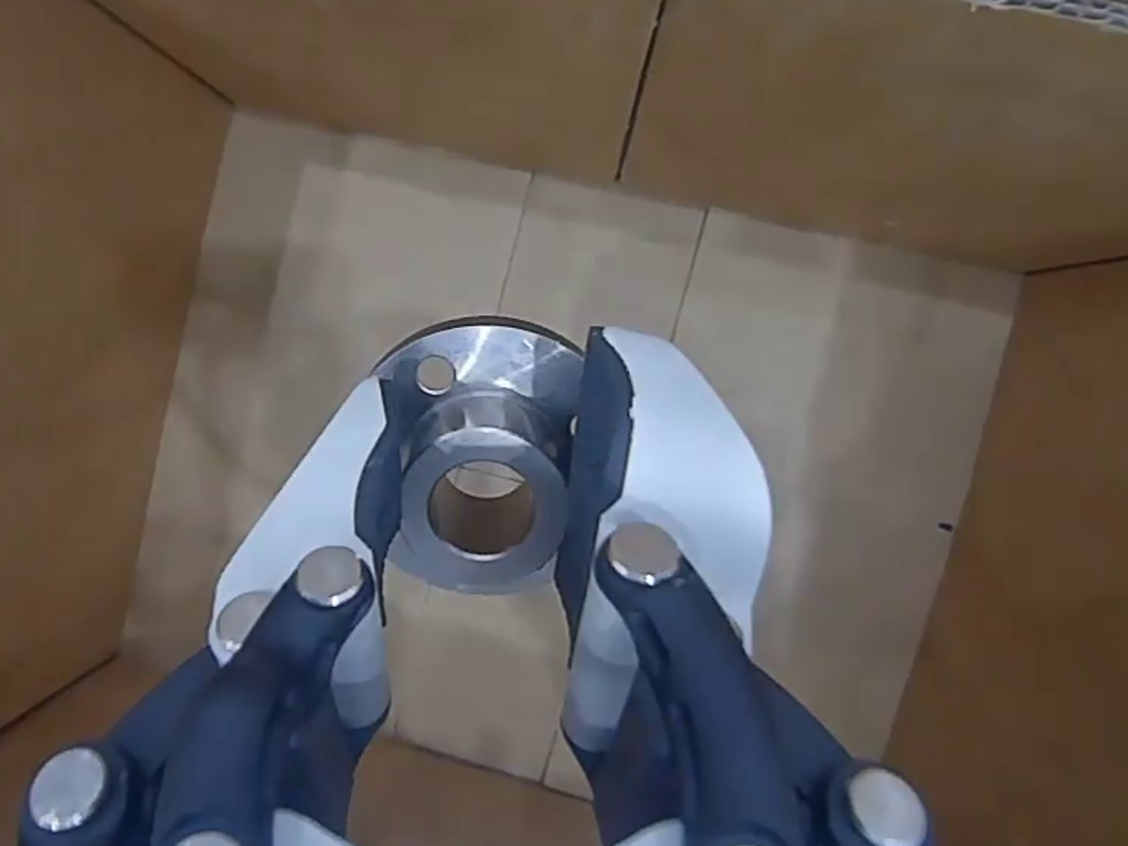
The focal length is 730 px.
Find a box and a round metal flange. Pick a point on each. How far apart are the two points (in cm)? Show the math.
Box: at (979, 40), depth ≈ 10.8 cm
Round metal flange: at (483, 392), depth ≈ 12.6 cm
Gap across the image ≈ 9.5 cm
Depth gap = 12.6 − 10.8 = 1.8 cm
Distance = √(gap across the image² + depth gap²) = √(9.5² + 1.8²) = 9.7 cm
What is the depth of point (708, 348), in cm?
25.7
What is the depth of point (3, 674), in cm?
22.2
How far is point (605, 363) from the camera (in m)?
0.118
